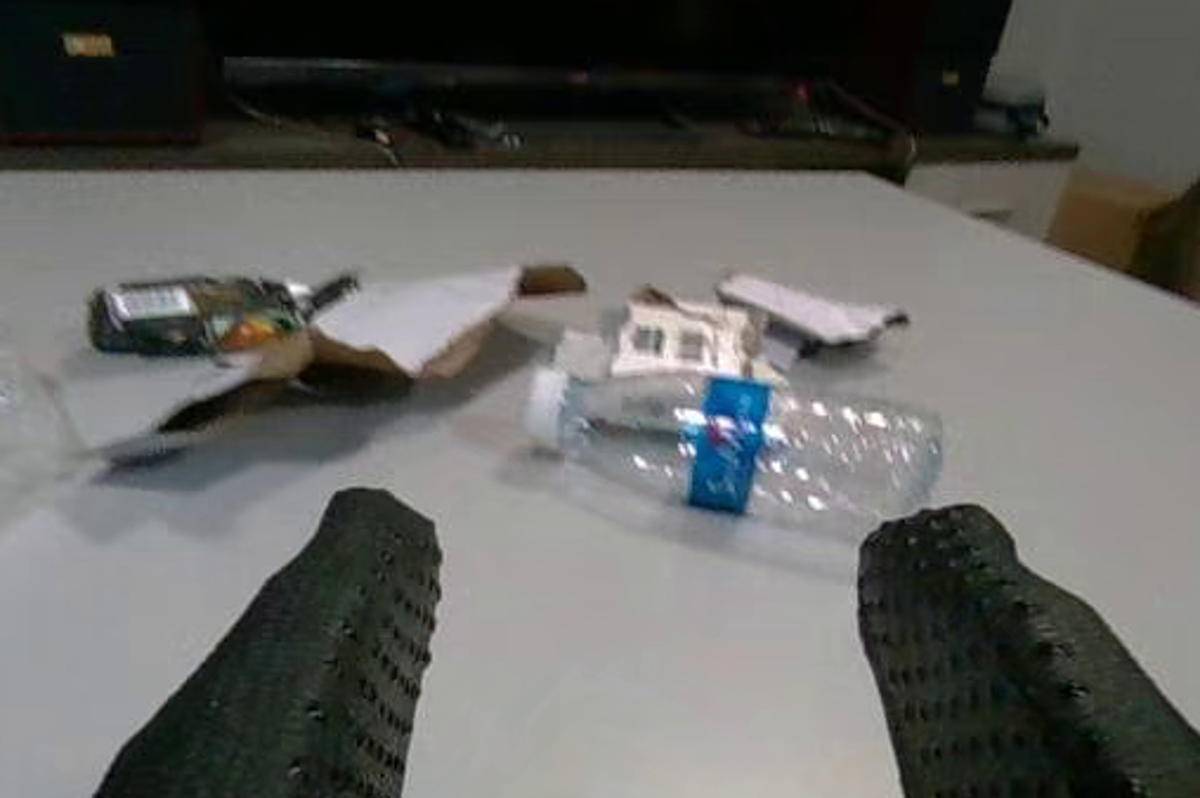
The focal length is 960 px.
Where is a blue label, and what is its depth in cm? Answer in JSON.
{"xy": [738, 435], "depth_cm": 34.1}
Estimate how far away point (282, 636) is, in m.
0.07
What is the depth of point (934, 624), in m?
0.09
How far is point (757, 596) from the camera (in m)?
0.32
